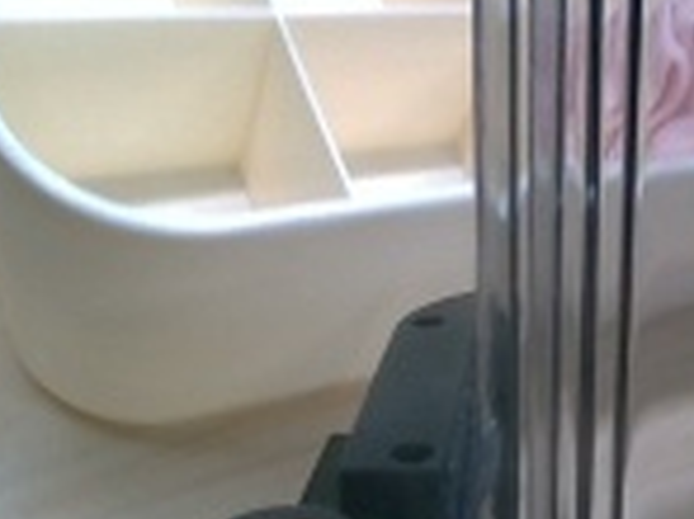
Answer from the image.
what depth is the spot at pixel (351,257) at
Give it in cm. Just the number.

16.4

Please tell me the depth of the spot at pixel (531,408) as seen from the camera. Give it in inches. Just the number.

3.2

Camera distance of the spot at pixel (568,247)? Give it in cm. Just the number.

7.7

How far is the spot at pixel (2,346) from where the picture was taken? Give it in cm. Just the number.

21.1

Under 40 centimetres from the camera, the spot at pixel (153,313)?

yes

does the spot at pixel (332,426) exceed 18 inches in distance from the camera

no

